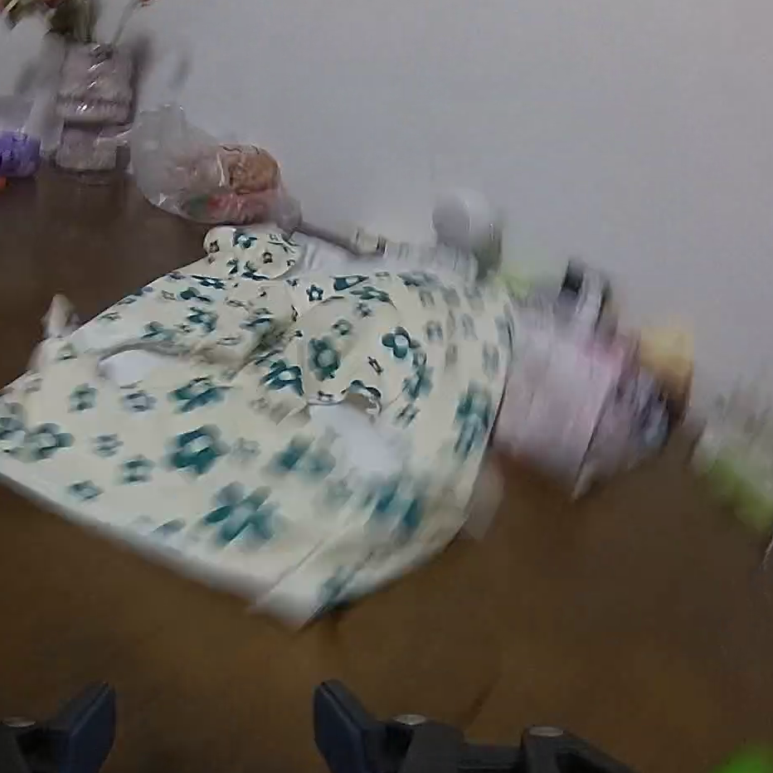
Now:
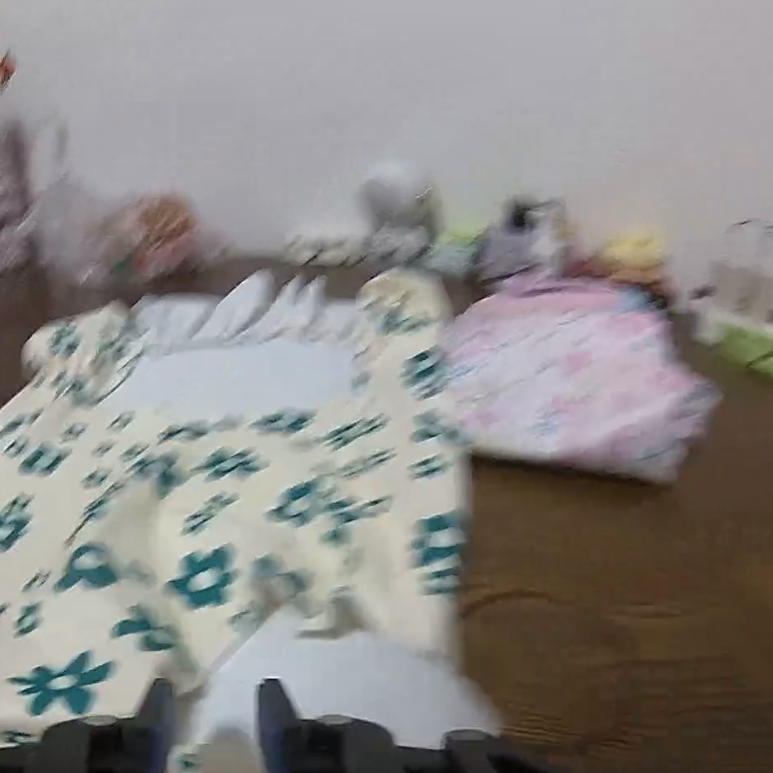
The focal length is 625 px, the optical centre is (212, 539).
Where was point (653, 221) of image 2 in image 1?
[693, 329]
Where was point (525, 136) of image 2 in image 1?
[605, 214]
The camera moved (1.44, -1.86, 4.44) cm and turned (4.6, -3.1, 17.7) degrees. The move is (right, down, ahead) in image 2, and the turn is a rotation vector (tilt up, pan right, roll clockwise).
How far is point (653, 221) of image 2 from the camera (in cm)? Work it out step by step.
Same point in image 1: (693, 329)
Lens distortion: too large to triangulate
Depth ≈ 48.2 cm
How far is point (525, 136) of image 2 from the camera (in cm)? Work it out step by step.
Same point in image 1: (605, 214)
Lens distortion: too large to triangulate
Depth ≈ 51.4 cm
